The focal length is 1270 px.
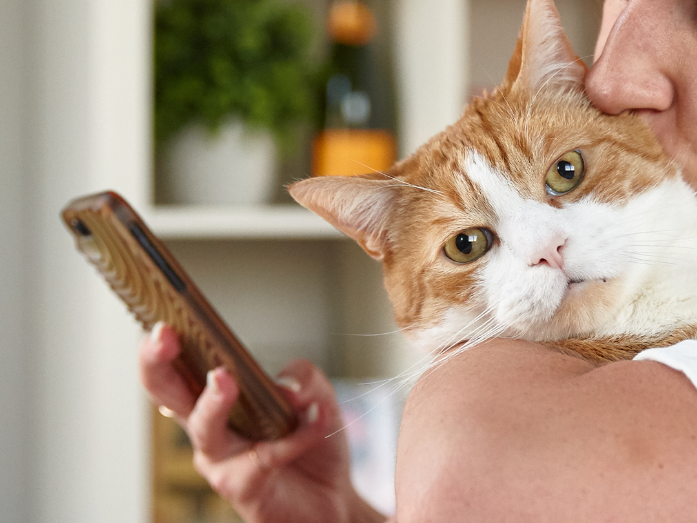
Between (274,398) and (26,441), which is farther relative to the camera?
(26,441)

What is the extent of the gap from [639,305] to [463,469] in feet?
1.15

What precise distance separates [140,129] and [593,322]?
134 centimetres

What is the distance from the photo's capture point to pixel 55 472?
2344mm

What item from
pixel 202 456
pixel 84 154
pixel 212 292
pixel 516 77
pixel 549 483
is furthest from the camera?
pixel 212 292

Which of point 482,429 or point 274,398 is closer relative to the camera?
point 482,429

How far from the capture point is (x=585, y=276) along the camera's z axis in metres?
0.88

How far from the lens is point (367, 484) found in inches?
86.8

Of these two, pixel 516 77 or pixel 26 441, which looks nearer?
pixel 516 77

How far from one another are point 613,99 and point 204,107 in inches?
52.6

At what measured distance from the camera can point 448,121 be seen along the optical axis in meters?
2.24

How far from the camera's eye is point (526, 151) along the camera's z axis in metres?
0.96

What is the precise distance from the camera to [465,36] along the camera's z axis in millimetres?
2280

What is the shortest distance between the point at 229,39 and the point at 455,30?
384 millimetres

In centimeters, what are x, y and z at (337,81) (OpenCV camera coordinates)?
(-2, -33, 234)

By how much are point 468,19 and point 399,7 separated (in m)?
0.29

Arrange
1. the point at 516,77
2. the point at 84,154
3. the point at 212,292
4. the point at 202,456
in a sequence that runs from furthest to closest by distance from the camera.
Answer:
1. the point at 212,292
2. the point at 84,154
3. the point at 202,456
4. the point at 516,77

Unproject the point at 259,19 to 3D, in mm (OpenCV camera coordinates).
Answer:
(-147, -409, 2185)

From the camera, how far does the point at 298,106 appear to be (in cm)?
224

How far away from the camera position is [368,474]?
221 cm

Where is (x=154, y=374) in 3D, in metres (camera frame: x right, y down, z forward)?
(-0.16, 0.10, 1.11)

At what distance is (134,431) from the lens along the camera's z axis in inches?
82.7

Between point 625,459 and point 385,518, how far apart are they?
0.72 m
